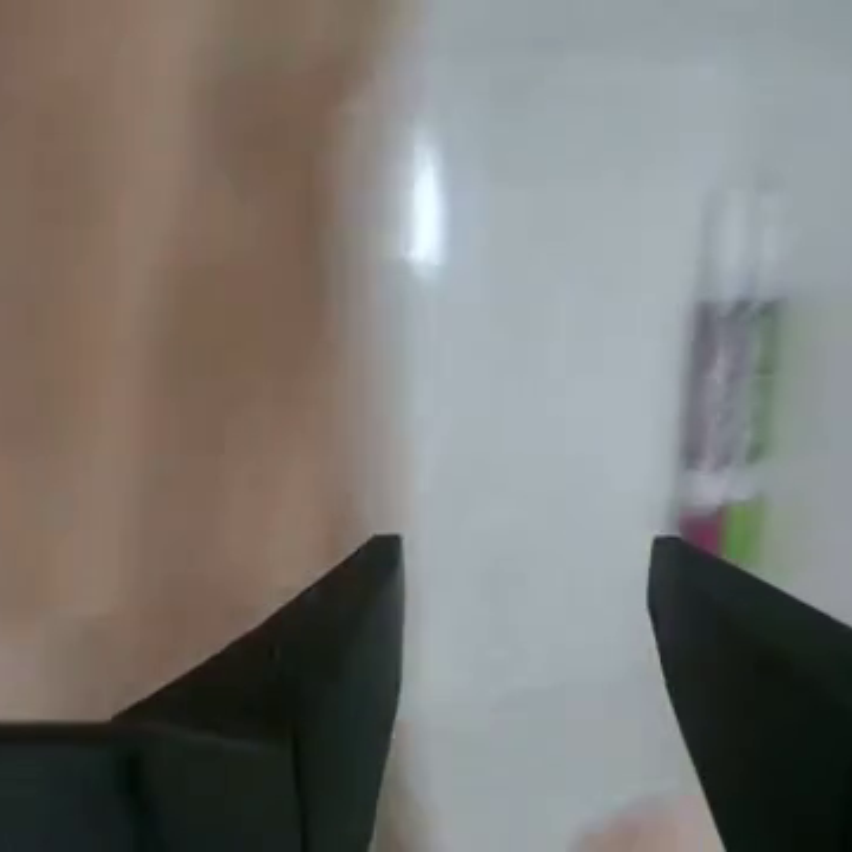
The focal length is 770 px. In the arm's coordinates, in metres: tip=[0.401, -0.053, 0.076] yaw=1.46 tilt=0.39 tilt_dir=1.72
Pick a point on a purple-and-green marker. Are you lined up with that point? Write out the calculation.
Purple-and-green marker: at (732, 391)
Going straight down, the gripper lands at: (367, 419)
Offset right in the picture ≈ 0.113 m
Offset up in the picture ≈ -0.003 m
Picture right, in the arm's axes = (cos(yaw), sin(yaw)) = (cos(1.46), sin(1.46)) = (0.111, 0.994)
Picture up, in the arm's axes = (-sin(yaw), cos(yaw)) = (-0.994, 0.111)
Move = offset right · picture right + offset up · picture up = 0.113 · (0.111, 0.994) + (-0.003) · (-0.994, 0.111) = (0.016, 0.112) m
Goal = tip + move = (0.401, -0.053) + (0.016, 0.112) = (0.417, 0.059) m
Length of the move = √(0.016² + 0.112²) = 0.113 m
Lined up (within 0.02 m)? 0.113 ≥ 0.02, so no
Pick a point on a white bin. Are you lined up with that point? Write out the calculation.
White bin: at (592, 287)
Going straight down, the gripper lands at: (367, 419)
Offset right in the picture ≈ 0.062 m
Offset up in the picture ≈ 0.029 m
Picture right, in the arm's axes = (cos(yaw), sin(yaw)) = (cos(1.46), sin(1.46)) = (0.111, 0.994)
Picture up, in the arm's axes = (-sin(yaw), cos(yaw)) = (-0.994, 0.111)
Move = offset right · picture right + offset up · picture up = 0.062 · (0.111, 0.994) + 0.029 · (-0.994, 0.111) = (-0.022, 0.065) m
Goal = tip + move = (0.401, -0.053) + (-0.022, 0.065) = (0.379, 0.012) m
Length of the move = √((-0.022)² + 0.065²) = 0.069 m
Lined up (within 0.02 m)? 0.069 ≥ 0.02, so no
